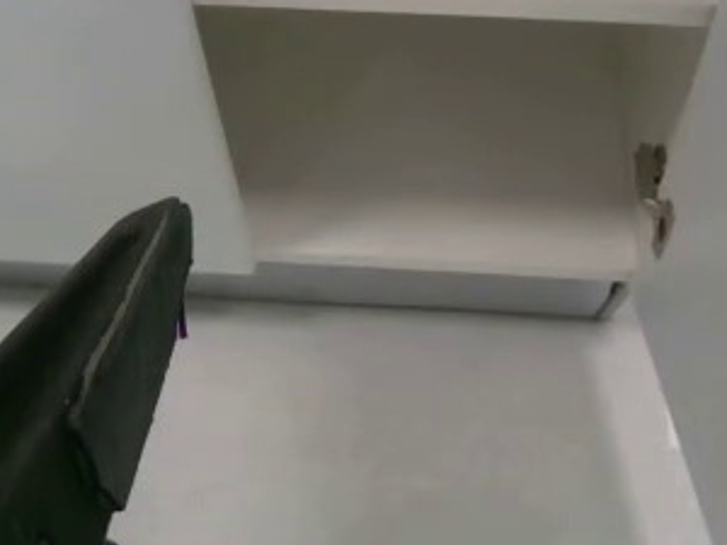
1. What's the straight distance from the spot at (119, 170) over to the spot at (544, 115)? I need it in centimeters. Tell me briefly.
My estimate is 44.2 cm.
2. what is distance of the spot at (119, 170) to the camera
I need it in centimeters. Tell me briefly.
70.3 cm, roughly.
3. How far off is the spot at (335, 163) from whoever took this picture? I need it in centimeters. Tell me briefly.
The depth is 83.5 cm.
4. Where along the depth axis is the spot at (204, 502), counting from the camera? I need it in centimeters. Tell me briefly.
About 75.1 cm.
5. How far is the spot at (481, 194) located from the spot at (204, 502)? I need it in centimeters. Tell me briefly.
It's about 39.5 cm.
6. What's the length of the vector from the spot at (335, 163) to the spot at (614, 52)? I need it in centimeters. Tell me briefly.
Around 34.5 cm.
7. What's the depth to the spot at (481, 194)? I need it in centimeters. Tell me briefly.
The camera is 79.6 cm from the spot at (481, 194).
